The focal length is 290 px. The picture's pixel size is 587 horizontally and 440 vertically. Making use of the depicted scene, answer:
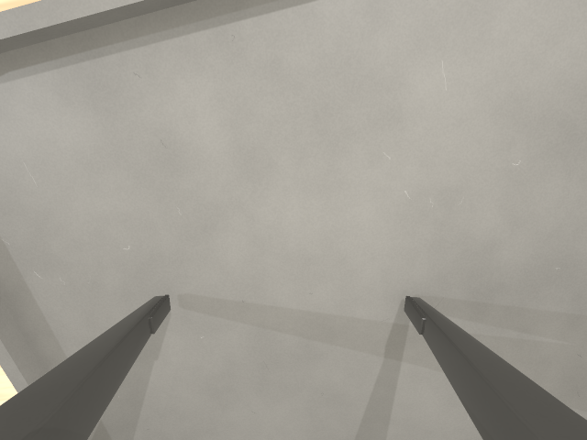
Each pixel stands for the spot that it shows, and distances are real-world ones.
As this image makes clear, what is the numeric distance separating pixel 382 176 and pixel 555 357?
128 mm

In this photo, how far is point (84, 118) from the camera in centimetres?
11.0

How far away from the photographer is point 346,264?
12.8cm

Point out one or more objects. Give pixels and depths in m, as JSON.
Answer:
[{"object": "tray", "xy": [294, 205], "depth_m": 0.120}]

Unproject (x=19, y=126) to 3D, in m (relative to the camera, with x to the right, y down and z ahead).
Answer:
(-0.105, -0.036, 0.111)

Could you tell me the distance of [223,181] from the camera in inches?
4.61

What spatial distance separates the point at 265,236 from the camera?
0.407 feet

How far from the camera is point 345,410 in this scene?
152 mm

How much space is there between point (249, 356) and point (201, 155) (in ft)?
0.319

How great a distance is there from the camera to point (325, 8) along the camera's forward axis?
0.328ft

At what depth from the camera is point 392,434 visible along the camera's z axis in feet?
0.514

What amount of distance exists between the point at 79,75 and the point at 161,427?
17.1 centimetres

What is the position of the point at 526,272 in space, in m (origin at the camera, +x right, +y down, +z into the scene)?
(0.103, 0.023, 0.129)

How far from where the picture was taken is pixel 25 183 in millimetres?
117
